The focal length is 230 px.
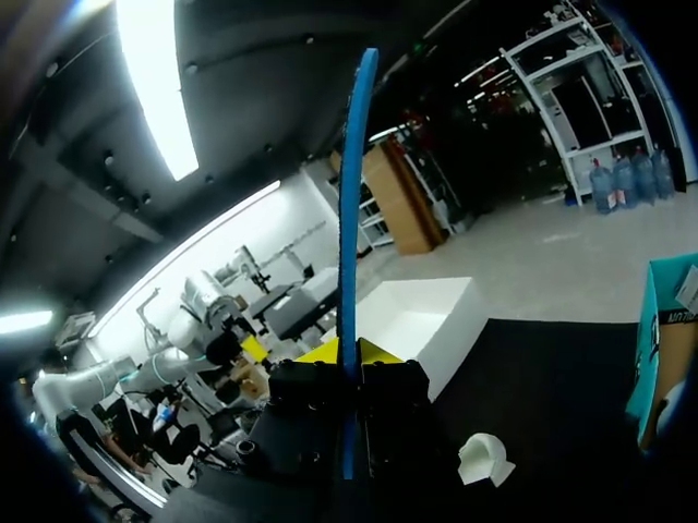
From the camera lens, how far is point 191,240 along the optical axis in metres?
3.83

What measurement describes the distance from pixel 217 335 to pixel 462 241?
3.08 metres

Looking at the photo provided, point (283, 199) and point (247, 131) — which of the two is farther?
point (283, 199)

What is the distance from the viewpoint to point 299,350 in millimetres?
2966

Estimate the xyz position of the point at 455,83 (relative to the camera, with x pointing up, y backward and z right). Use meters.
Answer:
(2.777, -2.631, 1.668)

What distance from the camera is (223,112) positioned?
2.46 meters

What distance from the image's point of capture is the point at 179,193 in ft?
11.29

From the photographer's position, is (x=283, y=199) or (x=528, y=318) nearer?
(x=528, y=318)

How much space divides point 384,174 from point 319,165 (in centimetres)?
230.2

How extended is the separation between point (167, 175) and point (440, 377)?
165.82 inches

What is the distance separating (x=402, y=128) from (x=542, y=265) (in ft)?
8.73

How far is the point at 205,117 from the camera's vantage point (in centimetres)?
227.5

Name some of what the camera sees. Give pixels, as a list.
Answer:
- white lace-up shoe (482, 459)

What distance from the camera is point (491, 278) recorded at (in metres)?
1.82

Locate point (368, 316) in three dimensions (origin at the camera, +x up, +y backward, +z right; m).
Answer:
(-0.198, -0.752, 0.057)

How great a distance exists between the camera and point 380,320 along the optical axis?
29.79 inches

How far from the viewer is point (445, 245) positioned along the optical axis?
3123mm

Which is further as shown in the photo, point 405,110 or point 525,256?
point 405,110
